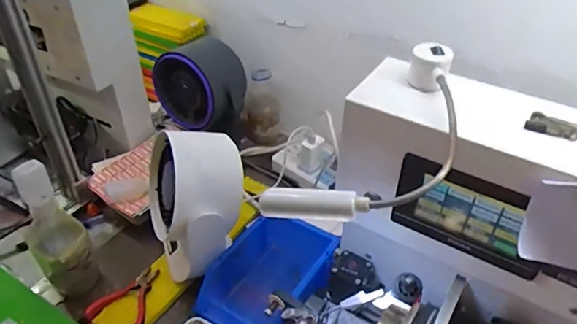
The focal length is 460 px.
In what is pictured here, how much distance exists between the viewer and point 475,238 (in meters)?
0.431

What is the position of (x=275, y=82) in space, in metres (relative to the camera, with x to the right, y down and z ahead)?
(-0.026, -0.159, 0.931)

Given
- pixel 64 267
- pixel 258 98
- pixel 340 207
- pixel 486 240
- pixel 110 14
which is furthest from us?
pixel 258 98

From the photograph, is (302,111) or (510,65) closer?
(510,65)

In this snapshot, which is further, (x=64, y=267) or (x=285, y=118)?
(x=285, y=118)

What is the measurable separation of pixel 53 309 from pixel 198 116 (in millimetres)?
410

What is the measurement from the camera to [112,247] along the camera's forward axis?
0.763 meters

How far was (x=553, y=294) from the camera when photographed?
0.487 metres

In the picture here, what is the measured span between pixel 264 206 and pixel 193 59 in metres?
0.541

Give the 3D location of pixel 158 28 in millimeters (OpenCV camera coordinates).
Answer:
(-266, -275, 950)

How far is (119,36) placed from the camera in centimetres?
83.1

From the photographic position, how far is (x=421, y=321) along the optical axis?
409 mm

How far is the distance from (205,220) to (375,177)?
0.250 meters

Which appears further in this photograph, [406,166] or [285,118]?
[285,118]

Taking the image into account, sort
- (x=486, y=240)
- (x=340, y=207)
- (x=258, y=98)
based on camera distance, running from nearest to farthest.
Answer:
1. (x=340, y=207)
2. (x=486, y=240)
3. (x=258, y=98)

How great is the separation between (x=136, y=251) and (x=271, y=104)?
39.2cm

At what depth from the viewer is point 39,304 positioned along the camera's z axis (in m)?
0.654

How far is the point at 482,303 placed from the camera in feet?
1.686

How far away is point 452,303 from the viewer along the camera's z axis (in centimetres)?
42.0

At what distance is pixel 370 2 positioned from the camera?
801mm

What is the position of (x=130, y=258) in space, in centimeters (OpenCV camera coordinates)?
(-25.6, 15.7, 75.0)

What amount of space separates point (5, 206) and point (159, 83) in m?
0.353
